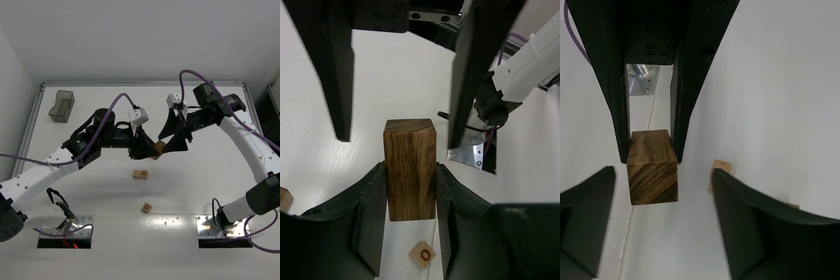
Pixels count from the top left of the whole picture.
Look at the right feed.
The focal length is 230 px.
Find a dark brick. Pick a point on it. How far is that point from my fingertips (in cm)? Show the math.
Where the fingertips would meet: pixel (661, 176), depth ≈ 14.9 cm
Dark brick: pixel (653, 168), depth ≈ 13.5 cm
Forward = object depth − fingertip depth = 13.5 − 14.9 = -1.4 cm
Right of the fingertips ≈ -0.5 cm
Down from the fingertips ≈ -0.7 cm
Distance = √(forward² + right² + down²) = √((-1.4)² + (-0.5)² + (-0.7)²) = 1.6 cm
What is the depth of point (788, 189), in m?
0.391
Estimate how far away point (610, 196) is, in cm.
14.0
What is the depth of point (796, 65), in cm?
47.7
